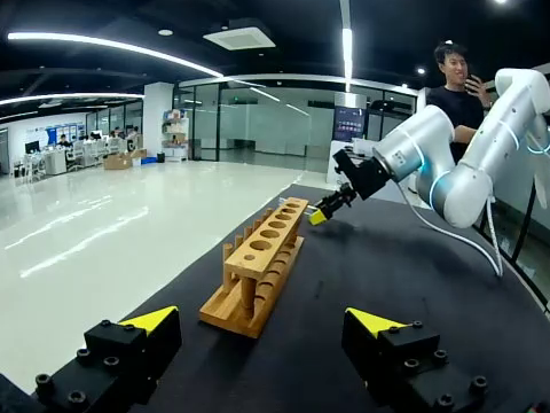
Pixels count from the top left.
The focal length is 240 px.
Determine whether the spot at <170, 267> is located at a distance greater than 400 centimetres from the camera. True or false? False.
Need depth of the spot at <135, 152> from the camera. Roughly 542 centimetres.
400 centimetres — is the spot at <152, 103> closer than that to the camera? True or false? False.
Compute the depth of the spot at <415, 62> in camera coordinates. Depth: 310 centimetres.
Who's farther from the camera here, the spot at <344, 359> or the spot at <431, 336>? The spot at <344, 359> is more distant.
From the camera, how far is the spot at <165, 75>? It's roughly 489 centimetres from the lens.
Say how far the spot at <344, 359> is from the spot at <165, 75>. 643 centimetres
